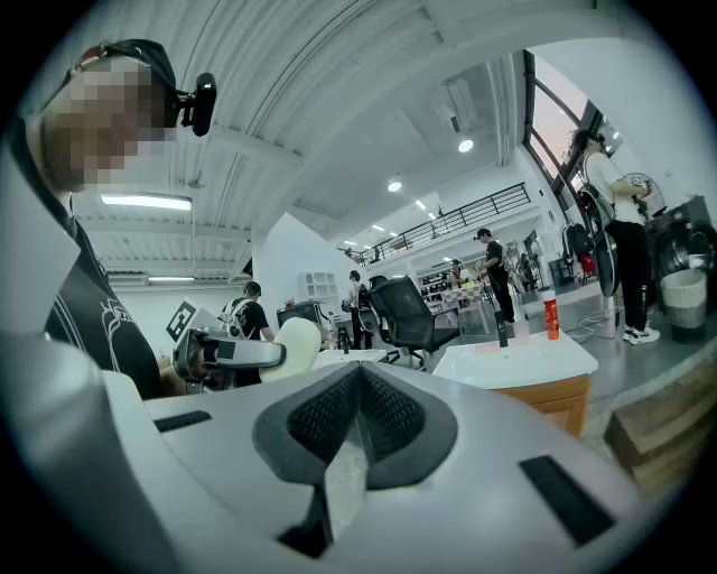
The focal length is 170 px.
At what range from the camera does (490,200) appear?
192.06 inches

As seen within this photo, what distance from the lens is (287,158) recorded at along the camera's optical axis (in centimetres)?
150.6

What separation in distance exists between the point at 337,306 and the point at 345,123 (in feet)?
12.621

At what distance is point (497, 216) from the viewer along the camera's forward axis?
470.4 centimetres

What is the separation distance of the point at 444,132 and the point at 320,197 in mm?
5013

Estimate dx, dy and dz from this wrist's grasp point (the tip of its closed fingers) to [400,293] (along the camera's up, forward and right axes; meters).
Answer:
(-0.043, 1.222, 0.312)

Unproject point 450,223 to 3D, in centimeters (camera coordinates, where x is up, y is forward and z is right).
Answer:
(228.9, 612.0, 353.0)

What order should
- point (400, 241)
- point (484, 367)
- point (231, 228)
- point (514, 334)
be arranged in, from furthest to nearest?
point (400, 241)
point (231, 228)
point (514, 334)
point (484, 367)

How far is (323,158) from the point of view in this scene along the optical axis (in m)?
1.521

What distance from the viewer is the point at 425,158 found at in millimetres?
5115

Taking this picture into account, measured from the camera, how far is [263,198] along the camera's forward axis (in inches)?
83.93

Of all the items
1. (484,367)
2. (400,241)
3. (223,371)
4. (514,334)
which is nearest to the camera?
(223,371)

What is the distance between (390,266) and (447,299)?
510.6 cm

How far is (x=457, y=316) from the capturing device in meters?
1.334

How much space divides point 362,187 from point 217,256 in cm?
550.8

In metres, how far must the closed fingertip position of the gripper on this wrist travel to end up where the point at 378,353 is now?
1.167

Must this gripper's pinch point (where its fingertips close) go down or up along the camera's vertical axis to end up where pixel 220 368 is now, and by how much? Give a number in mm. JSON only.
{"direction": "down", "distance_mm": 44}

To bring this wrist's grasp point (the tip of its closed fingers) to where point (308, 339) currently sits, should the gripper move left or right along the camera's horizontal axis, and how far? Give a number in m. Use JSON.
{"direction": "left", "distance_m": 0.050}

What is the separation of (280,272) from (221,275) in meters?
2.774

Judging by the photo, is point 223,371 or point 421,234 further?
point 421,234

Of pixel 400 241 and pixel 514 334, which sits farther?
pixel 400 241

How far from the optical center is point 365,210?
23.984 feet

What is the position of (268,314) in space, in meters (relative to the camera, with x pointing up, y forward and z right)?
(-0.526, 2.444, -1.481)

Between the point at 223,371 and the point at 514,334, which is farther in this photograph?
the point at 514,334

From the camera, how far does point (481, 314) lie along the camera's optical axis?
2.190 meters

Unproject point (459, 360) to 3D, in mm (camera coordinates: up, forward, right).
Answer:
(-380, 701, 466)

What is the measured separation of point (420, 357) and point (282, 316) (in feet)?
6.593
